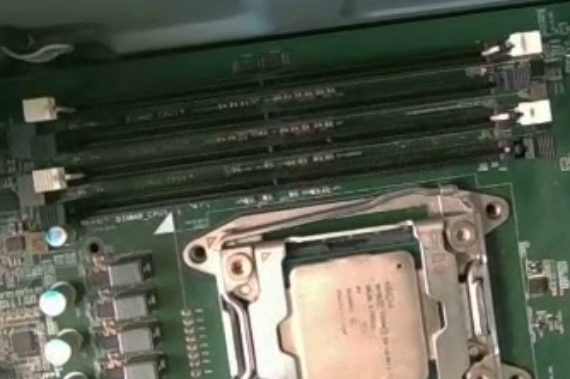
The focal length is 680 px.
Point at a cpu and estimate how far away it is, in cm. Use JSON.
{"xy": [354, 323], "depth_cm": 20.6}
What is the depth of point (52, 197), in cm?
19.8
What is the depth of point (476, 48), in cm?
21.1
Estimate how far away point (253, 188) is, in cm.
20.9
